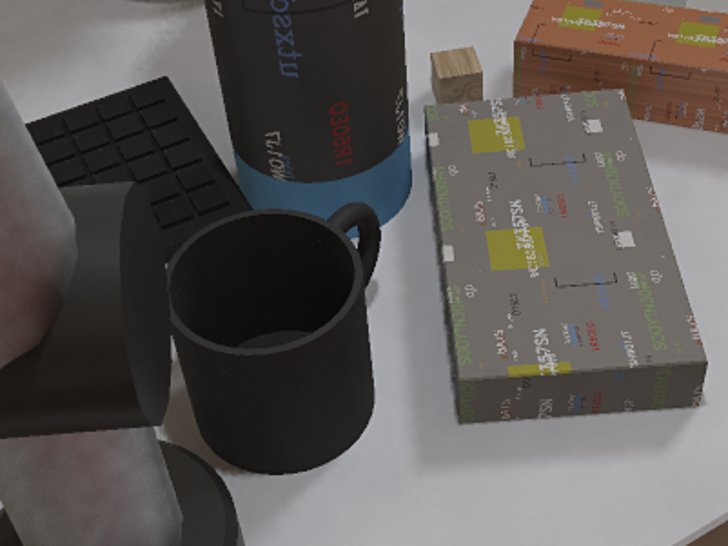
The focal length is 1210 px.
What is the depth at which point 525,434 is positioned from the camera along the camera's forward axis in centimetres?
50.4

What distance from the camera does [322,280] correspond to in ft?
1.691

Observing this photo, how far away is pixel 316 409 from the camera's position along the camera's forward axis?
0.474 metres

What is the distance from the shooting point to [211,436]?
0.498 meters

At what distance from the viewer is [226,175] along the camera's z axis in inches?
24.05

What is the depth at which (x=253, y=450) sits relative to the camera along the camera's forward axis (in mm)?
488

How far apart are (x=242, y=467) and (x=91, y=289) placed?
198 millimetres

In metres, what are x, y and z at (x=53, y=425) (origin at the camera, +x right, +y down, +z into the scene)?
(-0.087, 0.043, 0.338)

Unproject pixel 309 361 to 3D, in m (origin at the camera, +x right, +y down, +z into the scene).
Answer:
(-0.021, 0.033, 0.453)

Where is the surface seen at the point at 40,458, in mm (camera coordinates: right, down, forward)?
(-97, 56, 359)

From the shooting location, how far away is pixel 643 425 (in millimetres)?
503

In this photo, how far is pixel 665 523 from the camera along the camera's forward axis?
0.470 m

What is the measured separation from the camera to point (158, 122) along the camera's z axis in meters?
0.640
